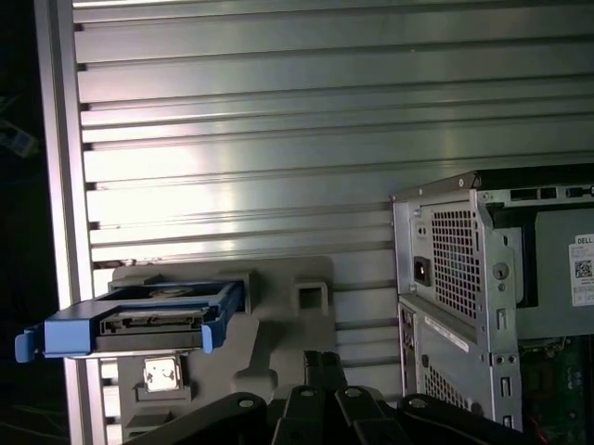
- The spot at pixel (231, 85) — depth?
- 36.7 centimeters
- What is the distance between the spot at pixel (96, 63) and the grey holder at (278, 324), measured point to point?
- 31.9 centimeters
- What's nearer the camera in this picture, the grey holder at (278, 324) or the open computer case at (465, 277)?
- the open computer case
